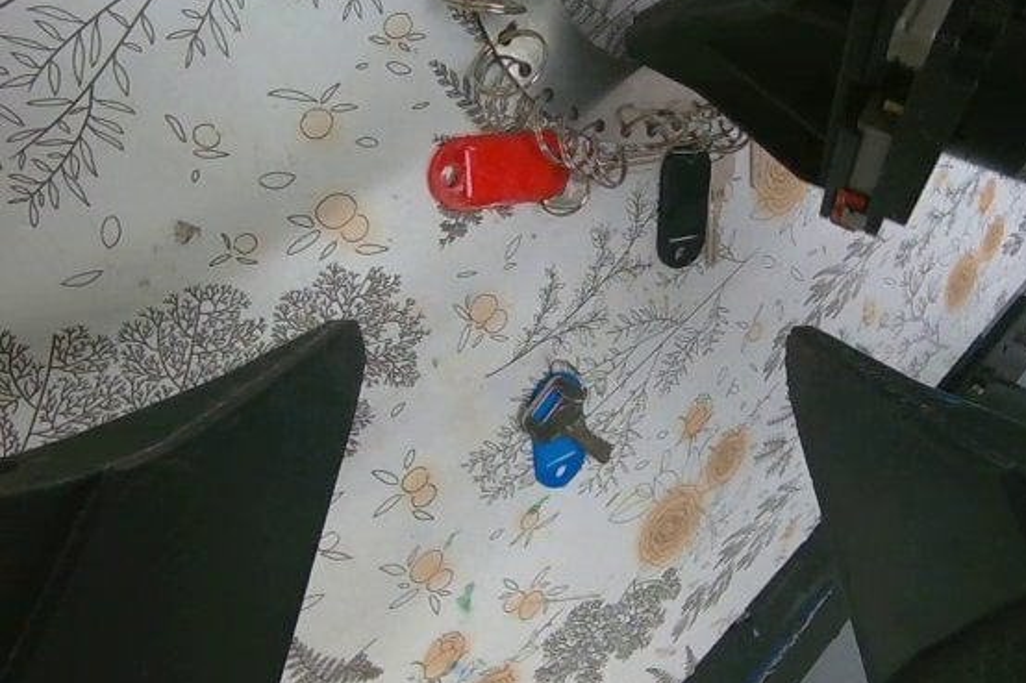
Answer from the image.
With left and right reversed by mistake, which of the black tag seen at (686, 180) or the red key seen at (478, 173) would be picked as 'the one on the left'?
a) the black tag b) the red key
a)
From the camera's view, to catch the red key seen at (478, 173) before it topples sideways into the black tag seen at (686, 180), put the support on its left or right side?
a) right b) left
a)
